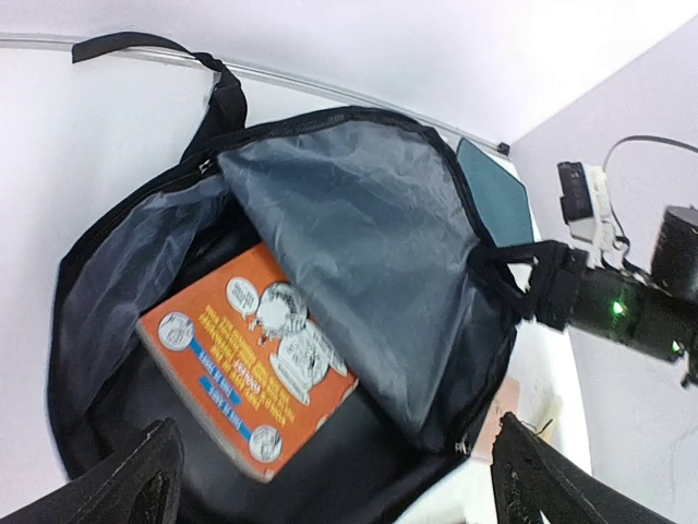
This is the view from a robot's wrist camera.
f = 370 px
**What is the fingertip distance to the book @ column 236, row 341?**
Approximately 0.155 meters

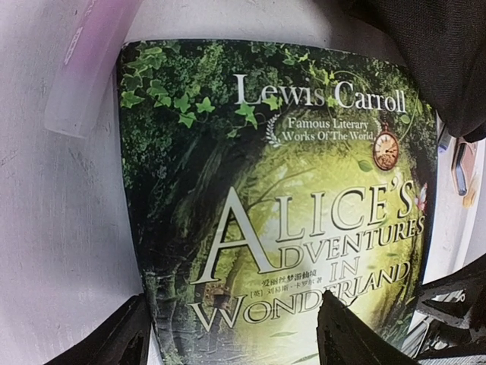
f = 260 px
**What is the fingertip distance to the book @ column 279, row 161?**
Approximately 0.065 meters

